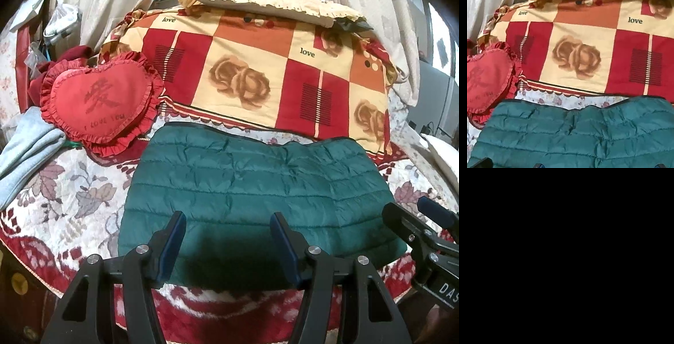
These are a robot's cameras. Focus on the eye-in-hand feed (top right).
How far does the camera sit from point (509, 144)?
0.265 metres

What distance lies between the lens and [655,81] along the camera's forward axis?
19.55 inches

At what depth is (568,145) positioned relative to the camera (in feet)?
0.759

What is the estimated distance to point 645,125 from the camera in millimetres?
240

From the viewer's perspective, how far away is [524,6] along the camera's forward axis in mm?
718

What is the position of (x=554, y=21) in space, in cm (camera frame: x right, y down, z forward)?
(-7.7, -27.7, 64.0)

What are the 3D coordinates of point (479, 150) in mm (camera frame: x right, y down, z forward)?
(-206, 126, 275)

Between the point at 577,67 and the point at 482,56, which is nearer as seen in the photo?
the point at 577,67

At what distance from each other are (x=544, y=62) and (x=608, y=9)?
1.115 feet

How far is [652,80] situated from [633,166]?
40.1 cm

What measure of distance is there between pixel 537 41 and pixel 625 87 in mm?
424

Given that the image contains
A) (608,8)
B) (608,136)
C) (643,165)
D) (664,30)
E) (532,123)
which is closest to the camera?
(643,165)

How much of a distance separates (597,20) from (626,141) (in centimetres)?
50.5

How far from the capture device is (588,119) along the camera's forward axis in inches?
11.62

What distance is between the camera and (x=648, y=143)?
0.684 ft

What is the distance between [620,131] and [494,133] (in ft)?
0.874

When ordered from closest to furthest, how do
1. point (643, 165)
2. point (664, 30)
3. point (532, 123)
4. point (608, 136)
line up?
point (643, 165)
point (608, 136)
point (532, 123)
point (664, 30)

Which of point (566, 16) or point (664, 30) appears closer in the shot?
point (664, 30)

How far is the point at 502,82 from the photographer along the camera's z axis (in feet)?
2.140

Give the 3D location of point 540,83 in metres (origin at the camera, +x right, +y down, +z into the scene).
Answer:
(-0.124, -0.006, 0.631)

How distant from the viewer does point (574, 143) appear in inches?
9.19

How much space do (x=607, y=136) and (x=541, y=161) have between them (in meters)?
0.121
